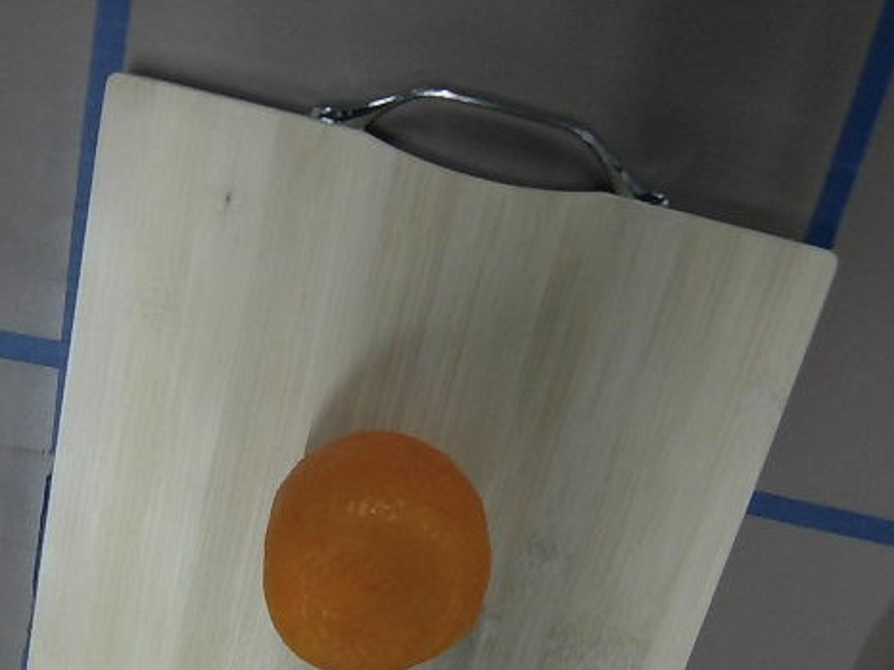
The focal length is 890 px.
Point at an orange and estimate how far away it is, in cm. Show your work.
Location: (378, 546)
Opposite edges: (265, 553), (490, 553)
Size in pixels = 490 - 265 = 225 px
Physical size ≈ 6.6 cm
Distance = focal length · physical size / size in pixels = 890 · 6.6 / 225 = 26.1 cm
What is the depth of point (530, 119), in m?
0.289
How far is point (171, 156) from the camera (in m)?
0.285
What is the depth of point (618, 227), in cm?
29.2
